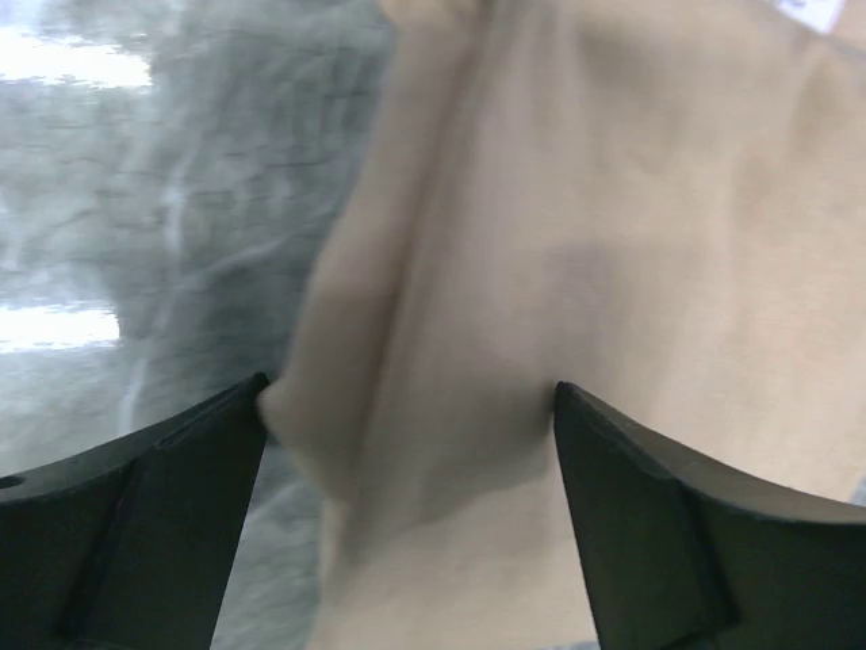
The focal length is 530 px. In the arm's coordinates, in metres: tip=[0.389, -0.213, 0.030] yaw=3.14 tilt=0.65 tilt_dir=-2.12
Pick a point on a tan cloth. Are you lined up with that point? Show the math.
Tan cloth: pixel (609, 199)
Going straight down, the gripper lands at: (410, 391)
Offset right in the image ≈ 0.053 m
Offset up in the image ≈ 0.053 m
Image right, in the arm's axes = (cos(yaw), sin(yaw)) = (cos(3.14), sin(3.14)) = (-1.000, 0.002)
Image up, in the arm's axes = (-sin(yaw), cos(yaw)) = (-0.002, -1.000)
Move = offset right · image right + offset up · image up = 0.053 · (-1.000, 0.002) + 0.053 · (-0.002, -1.000) = (-0.053, -0.053) m
Goal = tip + move = (0.389, -0.213) + (-0.053, -0.053) = (0.336, -0.266) m
Length of the move = √((-0.053)² + (-0.053)²) = 0.075 m
Lined up (within 0.02 m)? 0.075 ≥ 0.02, so no
